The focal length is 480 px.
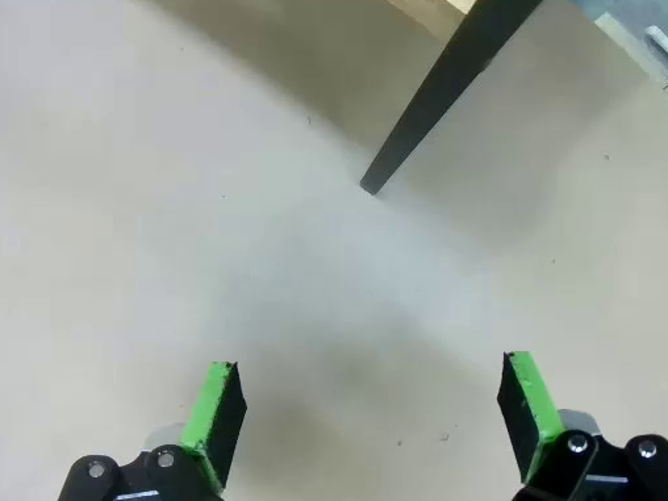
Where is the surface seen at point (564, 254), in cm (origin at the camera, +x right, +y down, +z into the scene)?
(14.0, 0.3, 26.4)

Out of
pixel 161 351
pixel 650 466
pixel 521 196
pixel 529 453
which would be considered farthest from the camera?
pixel 521 196

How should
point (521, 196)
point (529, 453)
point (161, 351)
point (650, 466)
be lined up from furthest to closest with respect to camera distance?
point (521, 196)
point (161, 351)
point (529, 453)
point (650, 466)

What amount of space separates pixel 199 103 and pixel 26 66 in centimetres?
12.1

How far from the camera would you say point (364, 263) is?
0.828 ft

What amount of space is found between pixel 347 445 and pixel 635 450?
0.182 m

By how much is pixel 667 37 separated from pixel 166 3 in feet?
5.387

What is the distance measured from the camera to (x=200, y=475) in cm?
8.8

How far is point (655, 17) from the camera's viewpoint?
1197 millimetres

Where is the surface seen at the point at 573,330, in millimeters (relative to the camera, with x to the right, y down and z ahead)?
(146, 49, 260)

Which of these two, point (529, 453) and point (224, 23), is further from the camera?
point (224, 23)

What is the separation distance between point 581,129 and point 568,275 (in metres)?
0.097

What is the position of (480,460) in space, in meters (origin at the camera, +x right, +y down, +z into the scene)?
(0.085, 0.123, 0.248)

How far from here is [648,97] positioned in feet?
0.930

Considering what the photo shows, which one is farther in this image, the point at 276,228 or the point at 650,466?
the point at 276,228

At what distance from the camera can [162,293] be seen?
241mm

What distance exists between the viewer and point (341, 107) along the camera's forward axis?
259 millimetres

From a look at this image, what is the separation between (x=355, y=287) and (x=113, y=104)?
174 millimetres

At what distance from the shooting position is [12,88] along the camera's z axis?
23.4 centimetres

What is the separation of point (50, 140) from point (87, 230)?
0.061 meters

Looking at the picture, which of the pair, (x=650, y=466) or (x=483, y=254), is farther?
(x=483, y=254)

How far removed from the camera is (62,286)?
23.5cm

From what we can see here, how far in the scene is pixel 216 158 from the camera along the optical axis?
9.84 inches
